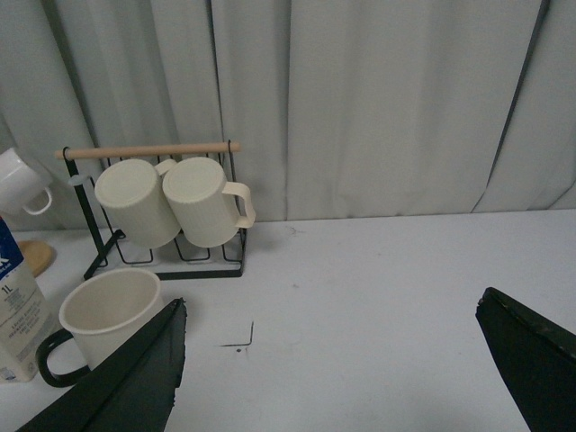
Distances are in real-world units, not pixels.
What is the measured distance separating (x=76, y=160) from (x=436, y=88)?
526mm

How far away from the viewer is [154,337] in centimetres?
8.1

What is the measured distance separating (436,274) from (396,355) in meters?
0.167

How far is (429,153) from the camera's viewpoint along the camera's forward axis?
0.569 metres

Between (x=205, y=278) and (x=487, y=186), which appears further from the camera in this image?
(x=487, y=186)

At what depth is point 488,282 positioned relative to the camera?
498mm

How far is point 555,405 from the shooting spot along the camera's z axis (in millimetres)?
75

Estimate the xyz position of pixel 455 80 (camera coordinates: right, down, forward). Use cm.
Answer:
(23.6, -19.7, 50.2)

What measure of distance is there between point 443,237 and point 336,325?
0.896 feet

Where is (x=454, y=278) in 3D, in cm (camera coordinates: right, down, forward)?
(23.6, 8.2, 50.5)

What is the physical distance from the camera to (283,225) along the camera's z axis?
2.099 ft

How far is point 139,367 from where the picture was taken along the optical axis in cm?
7.3

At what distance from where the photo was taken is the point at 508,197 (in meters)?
0.631

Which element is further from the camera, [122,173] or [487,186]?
[487,186]

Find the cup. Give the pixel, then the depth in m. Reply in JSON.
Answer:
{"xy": [104, 319], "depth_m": 0.397}

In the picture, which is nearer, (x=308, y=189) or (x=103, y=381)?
(x=103, y=381)

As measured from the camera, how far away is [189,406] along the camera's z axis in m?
0.349

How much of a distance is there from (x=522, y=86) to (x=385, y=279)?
1.116 feet
